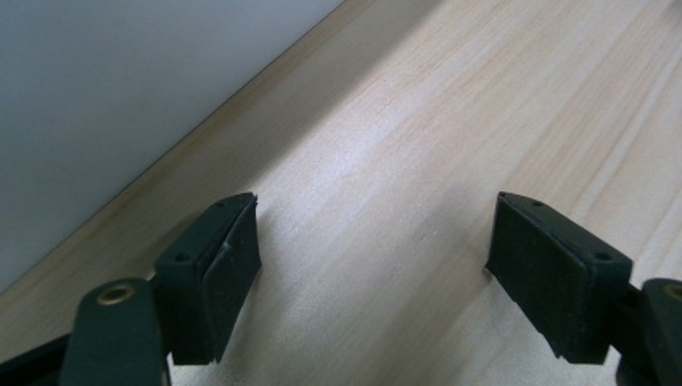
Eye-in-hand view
> Which sits closer to the camera, point <550, 295> or point <378, 253>, in this frame?
point <550, 295>
> Is point <50, 87> or is point <660, 29> the farther one from the camera?
point <660, 29>
> depth from camera for point <560, 168>
4.7 inches
> From this vantage point, how far off is point <435, 267>?
4.2 inches
